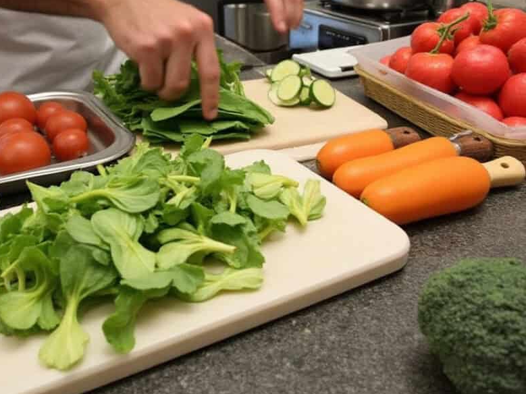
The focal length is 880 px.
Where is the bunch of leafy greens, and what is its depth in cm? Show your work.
Location: (182, 109)
Opposite edges: (94, 92), (273, 117)
Size in the image = √((273 - 94)² + (117 - 92)²) = 181 px
True size ≈ 20.4 cm
Distance from the camera = focal length · true size / size in the image = 880 · 20.4 / 181 = 99.2 cm
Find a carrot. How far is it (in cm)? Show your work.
Location: (429, 190)
Opposite edges: (364, 202), (489, 177)
Size in the image = √((489 - 364)² + (202 - 177)²) = 127 px
True size ≈ 11.9 cm
Distance from the camera = focal length · true size / size in the image = 880 · 11.9 / 127 = 82.5 cm
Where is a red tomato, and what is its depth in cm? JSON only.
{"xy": [20, 152], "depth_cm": 93.6}
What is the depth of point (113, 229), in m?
0.722
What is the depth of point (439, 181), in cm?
81.4
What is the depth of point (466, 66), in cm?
93.4
